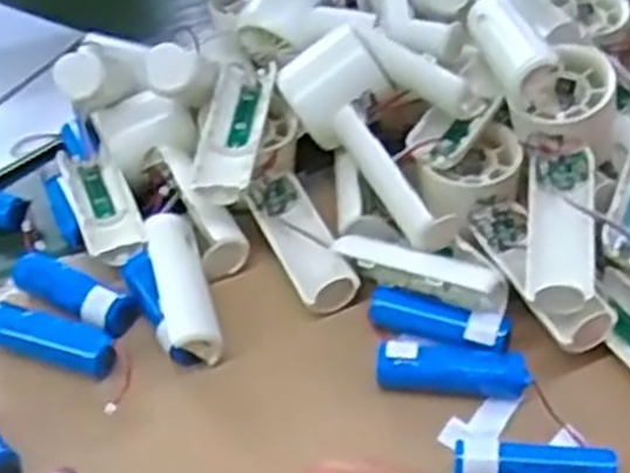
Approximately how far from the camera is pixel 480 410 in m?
0.455

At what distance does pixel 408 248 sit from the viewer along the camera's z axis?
49.3 centimetres

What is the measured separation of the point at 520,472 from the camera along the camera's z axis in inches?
16.28

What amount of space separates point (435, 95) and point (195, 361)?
18.8 centimetres

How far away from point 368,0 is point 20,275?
311mm

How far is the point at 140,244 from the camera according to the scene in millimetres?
531

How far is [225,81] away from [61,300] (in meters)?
0.154

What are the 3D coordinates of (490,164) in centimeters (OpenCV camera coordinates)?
(9.8, -4.0, 51.7)

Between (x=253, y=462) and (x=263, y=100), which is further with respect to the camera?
(x=263, y=100)

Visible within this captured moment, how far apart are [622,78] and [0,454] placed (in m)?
0.405

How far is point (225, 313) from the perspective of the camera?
0.510m

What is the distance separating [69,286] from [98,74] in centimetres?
11.8

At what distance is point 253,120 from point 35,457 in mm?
214

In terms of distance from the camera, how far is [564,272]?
459mm

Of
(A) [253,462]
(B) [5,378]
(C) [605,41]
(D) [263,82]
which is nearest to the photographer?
(A) [253,462]

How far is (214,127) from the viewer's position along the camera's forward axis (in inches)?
20.84

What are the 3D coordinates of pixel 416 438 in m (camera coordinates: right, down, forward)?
(0.049, 0.098, 0.452)

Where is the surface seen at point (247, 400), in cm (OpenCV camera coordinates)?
(-3.4, 8.2, 46.8)

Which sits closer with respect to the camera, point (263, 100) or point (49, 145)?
point (263, 100)

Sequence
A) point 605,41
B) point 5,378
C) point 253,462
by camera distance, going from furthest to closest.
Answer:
point 605,41 > point 5,378 > point 253,462

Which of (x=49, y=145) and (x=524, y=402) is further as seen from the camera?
(x=49, y=145)

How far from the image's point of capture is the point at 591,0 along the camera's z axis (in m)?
0.612

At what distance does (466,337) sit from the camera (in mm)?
467
